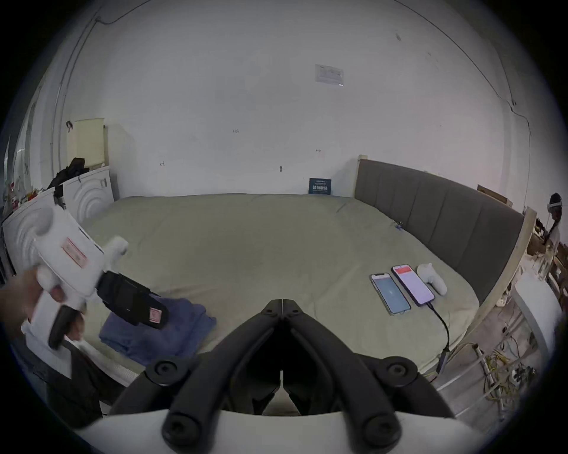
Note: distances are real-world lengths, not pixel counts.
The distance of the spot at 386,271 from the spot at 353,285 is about 13.2 cm.
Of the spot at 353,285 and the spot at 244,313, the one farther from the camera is the spot at 353,285.
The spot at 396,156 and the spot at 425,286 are 128.5 cm apart.
